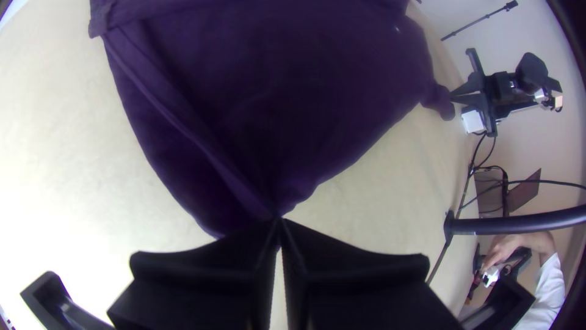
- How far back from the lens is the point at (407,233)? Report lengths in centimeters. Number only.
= 21.8
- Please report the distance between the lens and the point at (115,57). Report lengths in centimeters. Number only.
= 12.0
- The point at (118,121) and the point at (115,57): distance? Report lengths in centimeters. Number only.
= 6.4
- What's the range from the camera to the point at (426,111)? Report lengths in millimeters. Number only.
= 284
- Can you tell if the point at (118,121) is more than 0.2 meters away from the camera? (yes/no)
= no
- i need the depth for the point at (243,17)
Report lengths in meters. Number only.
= 0.172
